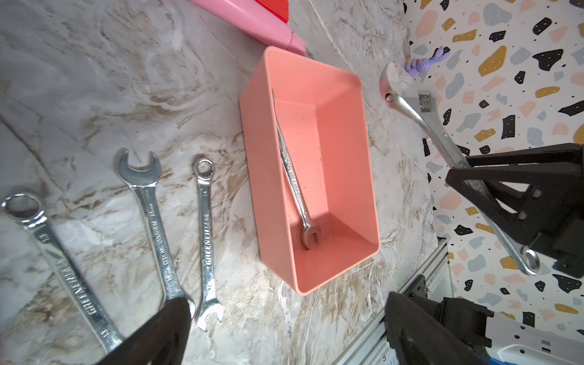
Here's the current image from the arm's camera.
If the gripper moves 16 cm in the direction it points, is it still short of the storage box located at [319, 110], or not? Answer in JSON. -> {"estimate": true}
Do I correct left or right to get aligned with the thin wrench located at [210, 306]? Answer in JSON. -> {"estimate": "left"}
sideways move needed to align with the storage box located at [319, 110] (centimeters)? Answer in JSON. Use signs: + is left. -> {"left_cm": -5}
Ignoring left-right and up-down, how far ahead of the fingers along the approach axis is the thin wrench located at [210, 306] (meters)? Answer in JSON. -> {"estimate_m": 0.09}
